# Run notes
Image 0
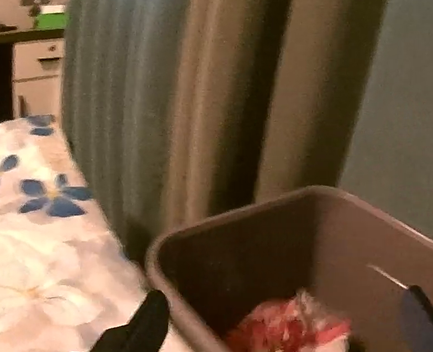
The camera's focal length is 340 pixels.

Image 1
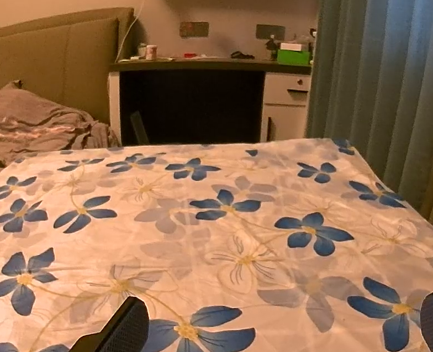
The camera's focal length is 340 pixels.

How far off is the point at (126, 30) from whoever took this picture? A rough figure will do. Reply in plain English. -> Approximately 176 centimeters.
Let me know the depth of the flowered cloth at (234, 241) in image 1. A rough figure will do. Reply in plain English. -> Looks like 41 centimeters.
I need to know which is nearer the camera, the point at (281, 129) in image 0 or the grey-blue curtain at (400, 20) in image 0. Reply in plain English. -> Going with the grey-blue curtain at (400, 20) in image 0.
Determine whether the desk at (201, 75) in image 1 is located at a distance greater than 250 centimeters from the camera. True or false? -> false
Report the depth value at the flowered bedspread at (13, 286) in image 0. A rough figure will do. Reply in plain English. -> Around 23 centimeters.
